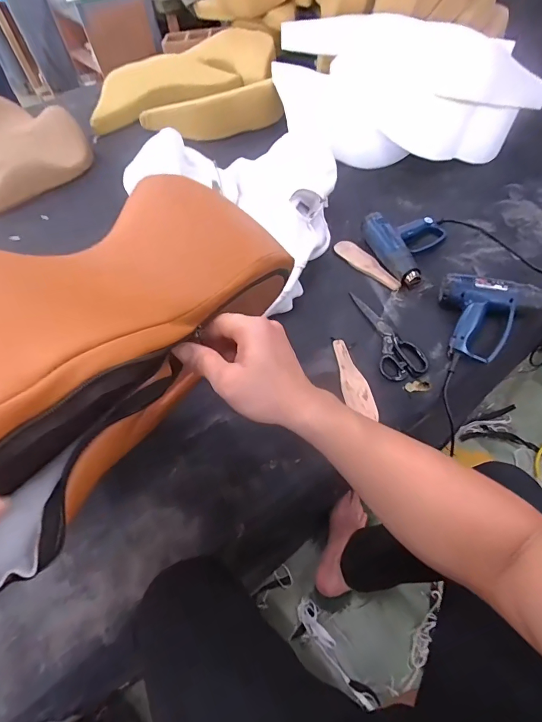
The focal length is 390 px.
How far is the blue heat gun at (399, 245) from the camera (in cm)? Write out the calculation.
Endpoints: (364, 238), (445, 238)
True span ≈ 21.0 cm
Span in the image = 445 - 364 = 81 px
Distance from the camera = focal length · true span / span in the image = 390 · 21.0 / 81 = 101.1 cm
